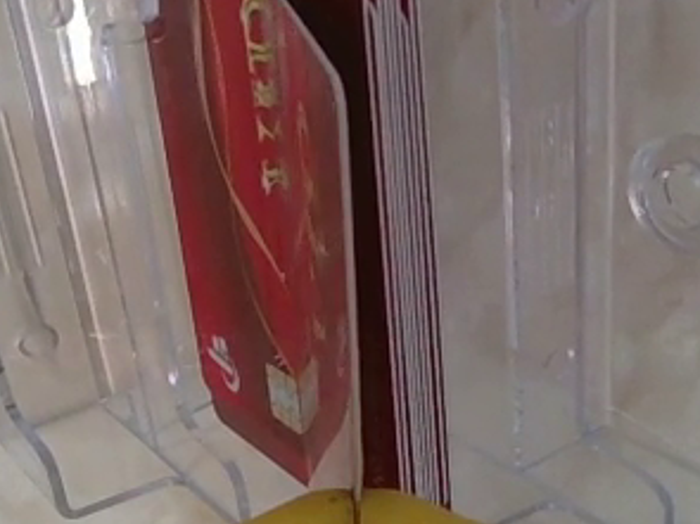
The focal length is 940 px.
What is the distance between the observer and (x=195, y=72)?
0.136 m

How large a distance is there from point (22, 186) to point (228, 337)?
49 millimetres

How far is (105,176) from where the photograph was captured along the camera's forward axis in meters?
0.177

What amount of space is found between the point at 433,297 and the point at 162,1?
60 mm

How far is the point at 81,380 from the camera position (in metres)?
0.190

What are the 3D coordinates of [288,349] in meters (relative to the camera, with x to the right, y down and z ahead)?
(-0.009, 0.013, 0.144)

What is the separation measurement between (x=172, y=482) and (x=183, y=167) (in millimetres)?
89

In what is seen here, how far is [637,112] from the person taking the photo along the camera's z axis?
24.5cm

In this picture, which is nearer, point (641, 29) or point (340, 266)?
point (340, 266)

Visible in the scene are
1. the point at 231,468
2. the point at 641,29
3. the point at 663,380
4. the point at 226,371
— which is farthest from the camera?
the point at 663,380

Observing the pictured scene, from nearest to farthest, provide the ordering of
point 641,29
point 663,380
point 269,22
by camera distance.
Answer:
point 269,22
point 641,29
point 663,380

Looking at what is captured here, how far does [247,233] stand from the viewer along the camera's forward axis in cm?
14.1

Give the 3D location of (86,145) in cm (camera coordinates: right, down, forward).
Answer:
(-4.9, -2.2, 17.2)

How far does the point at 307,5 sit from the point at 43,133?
76mm

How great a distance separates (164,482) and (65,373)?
3.6 cm

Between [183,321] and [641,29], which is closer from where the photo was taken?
[183,321]

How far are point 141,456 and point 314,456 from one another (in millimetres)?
73

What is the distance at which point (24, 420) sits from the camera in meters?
0.187

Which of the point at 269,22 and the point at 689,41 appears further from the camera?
the point at 689,41

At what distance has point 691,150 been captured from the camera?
0.861ft

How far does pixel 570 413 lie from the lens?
27.3cm

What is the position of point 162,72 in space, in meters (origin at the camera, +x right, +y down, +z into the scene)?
(-0.029, -0.030, 0.144)

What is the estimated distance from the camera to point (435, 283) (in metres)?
0.121
